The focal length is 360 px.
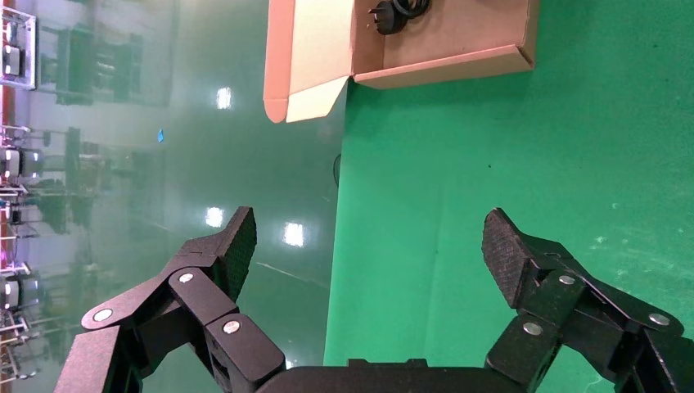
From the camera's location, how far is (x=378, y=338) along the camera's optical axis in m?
0.459

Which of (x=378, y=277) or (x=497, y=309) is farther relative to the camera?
(x=378, y=277)

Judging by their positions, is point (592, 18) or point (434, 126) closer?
point (592, 18)

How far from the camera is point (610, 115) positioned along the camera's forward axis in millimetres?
294

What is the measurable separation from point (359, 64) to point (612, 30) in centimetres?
23.3

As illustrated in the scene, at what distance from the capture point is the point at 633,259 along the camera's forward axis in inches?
11.50

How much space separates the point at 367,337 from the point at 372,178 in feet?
0.688

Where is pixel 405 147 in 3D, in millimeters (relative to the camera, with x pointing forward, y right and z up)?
(415, 67, 62)

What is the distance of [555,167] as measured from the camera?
32.3cm

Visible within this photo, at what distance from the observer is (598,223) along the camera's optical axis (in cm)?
30.5

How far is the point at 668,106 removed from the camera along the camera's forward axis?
272 mm

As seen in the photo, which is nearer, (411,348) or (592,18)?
(592,18)

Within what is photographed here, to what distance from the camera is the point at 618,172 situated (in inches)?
11.59

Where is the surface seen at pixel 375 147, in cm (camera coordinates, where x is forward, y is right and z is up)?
(44.1, 3.4, 6.6)

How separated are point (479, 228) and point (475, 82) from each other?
0.149m

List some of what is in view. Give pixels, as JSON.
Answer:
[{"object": "power cord", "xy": [402, 9]}]

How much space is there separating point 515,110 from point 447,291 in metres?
0.203

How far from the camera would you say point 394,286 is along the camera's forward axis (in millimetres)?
438
